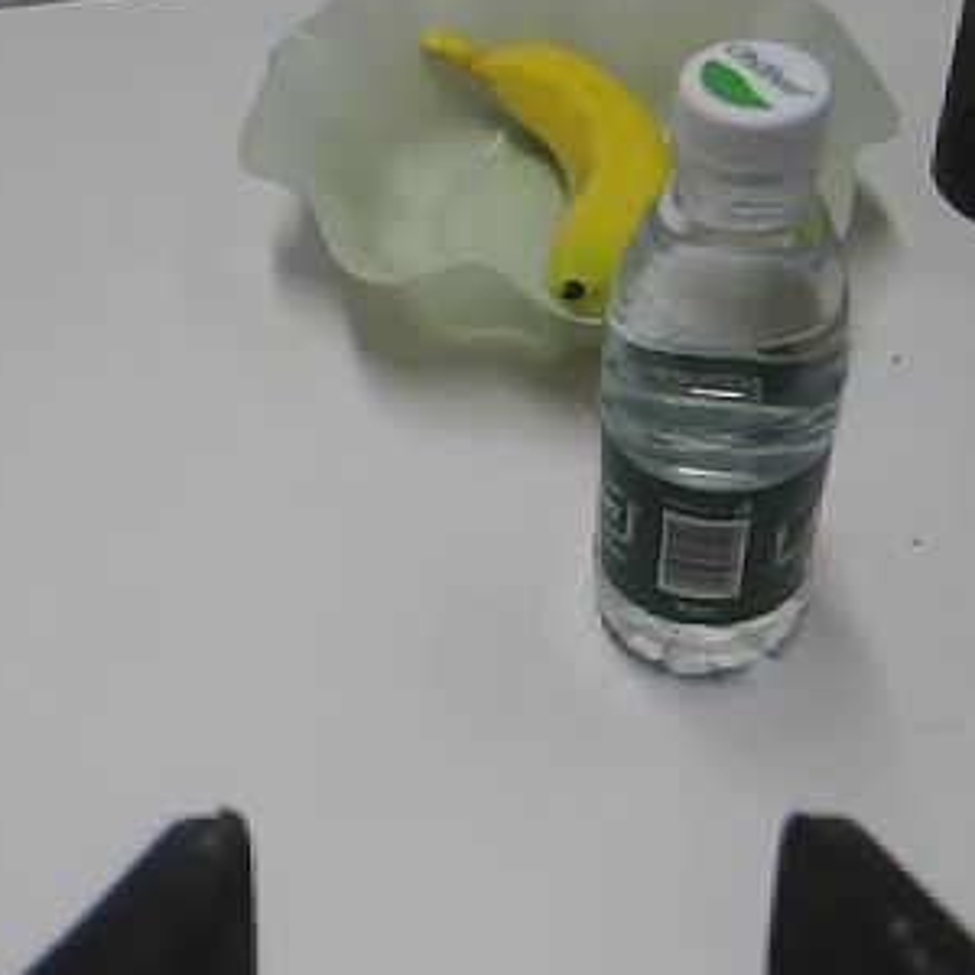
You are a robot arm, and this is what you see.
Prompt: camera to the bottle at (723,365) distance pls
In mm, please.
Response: About 353 mm.

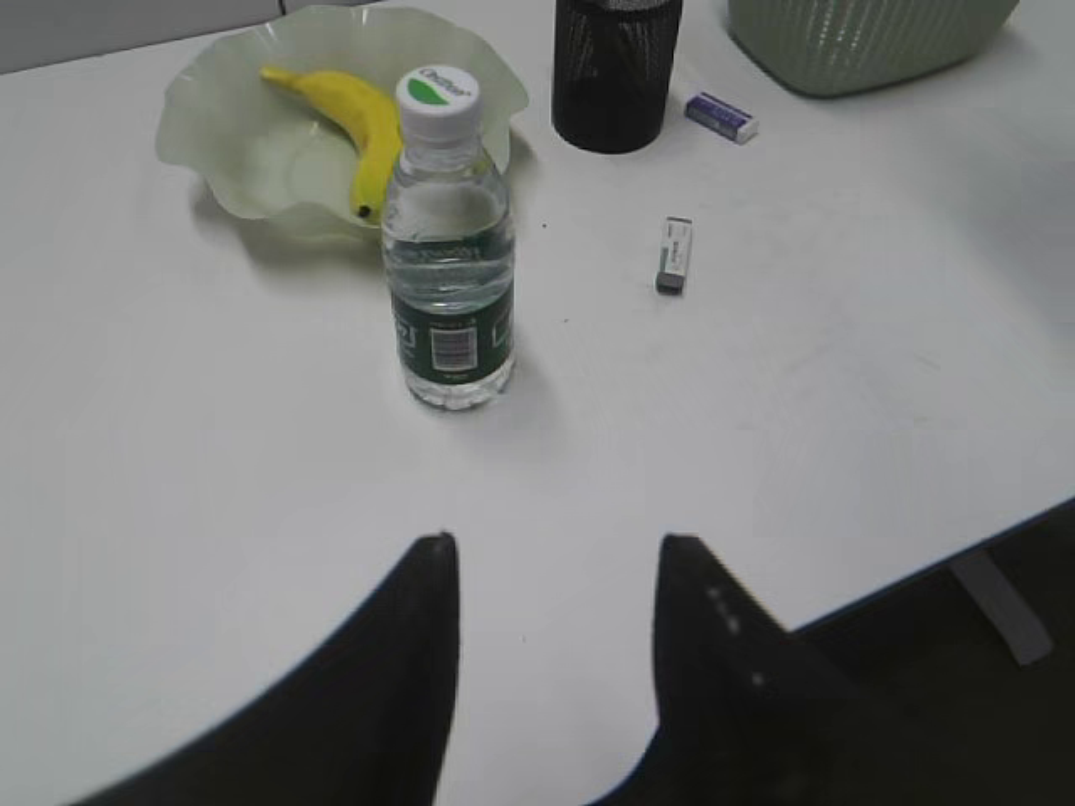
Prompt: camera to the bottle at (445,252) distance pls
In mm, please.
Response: About 335 mm.

